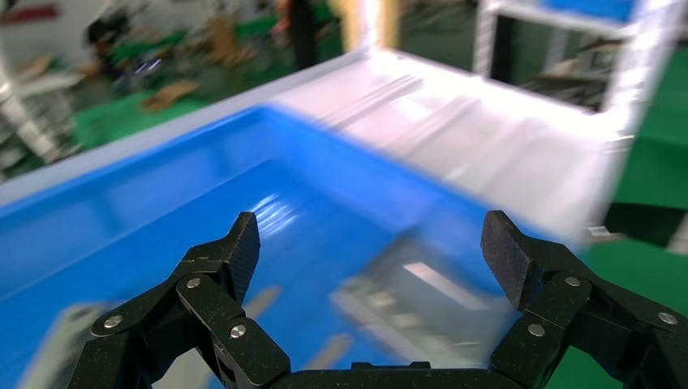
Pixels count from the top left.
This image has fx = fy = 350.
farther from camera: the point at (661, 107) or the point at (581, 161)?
My answer is the point at (661, 107).

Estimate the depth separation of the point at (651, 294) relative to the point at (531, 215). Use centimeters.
Roughly 19.7 centimeters farther from the camera.

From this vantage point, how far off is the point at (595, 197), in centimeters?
Its depth is about 41.1 centimeters.

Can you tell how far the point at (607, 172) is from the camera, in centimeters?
It's roughly 44.5 centimeters from the lens.

